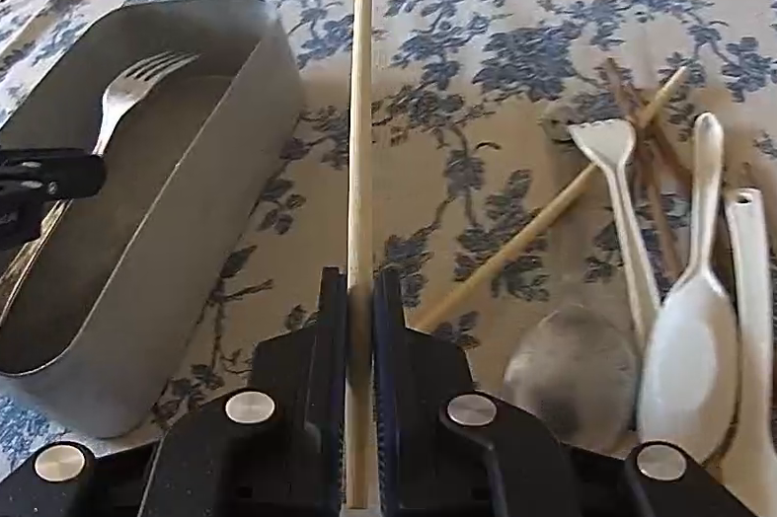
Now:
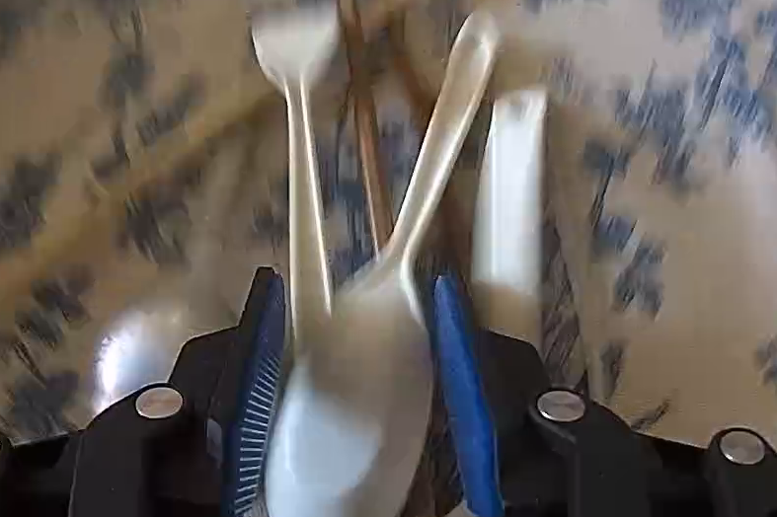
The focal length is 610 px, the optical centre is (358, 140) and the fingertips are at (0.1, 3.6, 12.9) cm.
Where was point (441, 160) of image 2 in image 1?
[708, 207]
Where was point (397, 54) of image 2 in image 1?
[658, 142]
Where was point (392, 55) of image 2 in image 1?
[656, 143]
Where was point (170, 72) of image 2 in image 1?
[497, 165]
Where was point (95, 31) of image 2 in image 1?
[419, 136]
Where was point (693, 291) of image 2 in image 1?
out of view
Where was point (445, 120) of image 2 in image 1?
[704, 181]
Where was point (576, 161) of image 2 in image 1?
out of view
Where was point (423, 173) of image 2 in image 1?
[699, 217]
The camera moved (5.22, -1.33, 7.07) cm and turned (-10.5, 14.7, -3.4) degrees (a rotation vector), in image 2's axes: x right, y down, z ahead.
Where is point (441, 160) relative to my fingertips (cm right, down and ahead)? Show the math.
Same point in image 1: (708, 207)
Lens distortion: too large to triangulate
Depth ≈ 15.4 cm
Right of the camera = (x − centre x) × depth / focal length = (441 − 358) × 15.4 / 610 = 2.1 cm
Down from the camera = (y − centre y) × depth / focal length = (160 − 140) × 15.4 / 610 = 0.5 cm
From the fingertips = (right, down, depth) − fingertips = (2.1, 0.5, 15.4) − (0.1, 3.6, 12.9) = (2.0, -3.1, 2.5) cm
Between the fingers? no
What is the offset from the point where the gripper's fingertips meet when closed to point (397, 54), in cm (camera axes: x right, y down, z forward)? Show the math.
Same point in image 1: (658, 142)
Lens distortion: too large to triangulate
Depth ≈ 19.1 cm
Right of the camera = (x − centre x) × depth / focal length = (397 − 358) × 19.1 / 610 = 1.2 cm
Down from the camera = (y − centre y) × depth / focal length = (54 − 140) × 19.1 / 610 = -2.7 cm
From the fingertips = (right, down, depth) − fingertips = (1.2, -2.7, 19.1) − (0.1, 3.6, 12.9) = (1.1, -6.3, 6.2) cm
Between the fingers? no
